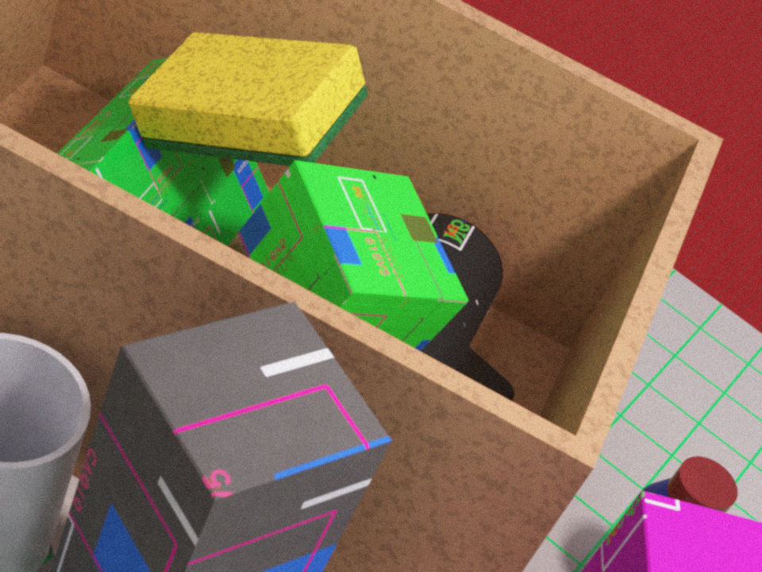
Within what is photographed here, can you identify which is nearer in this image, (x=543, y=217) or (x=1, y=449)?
(x=1, y=449)

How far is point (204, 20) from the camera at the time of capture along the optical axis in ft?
2.815

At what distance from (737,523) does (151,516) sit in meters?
0.216

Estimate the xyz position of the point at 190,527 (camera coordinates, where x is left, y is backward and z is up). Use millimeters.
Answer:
(65, -520, -82)

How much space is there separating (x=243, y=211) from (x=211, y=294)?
0.226 metres

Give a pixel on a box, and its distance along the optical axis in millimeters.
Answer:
[358, 248], 698 millimeters

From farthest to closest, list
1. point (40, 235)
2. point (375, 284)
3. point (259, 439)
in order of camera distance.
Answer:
point (375, 284) > point (40, 235) > point (259, 439)

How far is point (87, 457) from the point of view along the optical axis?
0.576 meters

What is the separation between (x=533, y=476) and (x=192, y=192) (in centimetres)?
27.8

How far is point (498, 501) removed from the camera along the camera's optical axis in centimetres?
63.2

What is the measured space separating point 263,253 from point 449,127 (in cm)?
16.2

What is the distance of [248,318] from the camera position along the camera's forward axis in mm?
562

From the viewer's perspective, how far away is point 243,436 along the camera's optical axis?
0.523m

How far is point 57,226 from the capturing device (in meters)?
0.634

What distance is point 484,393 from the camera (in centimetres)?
61.1

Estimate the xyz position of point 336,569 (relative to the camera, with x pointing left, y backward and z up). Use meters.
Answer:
(0.020, -0.696, -0.129)

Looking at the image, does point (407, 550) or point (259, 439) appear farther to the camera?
point (407, 550)

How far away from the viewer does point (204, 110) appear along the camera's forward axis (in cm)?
73.3
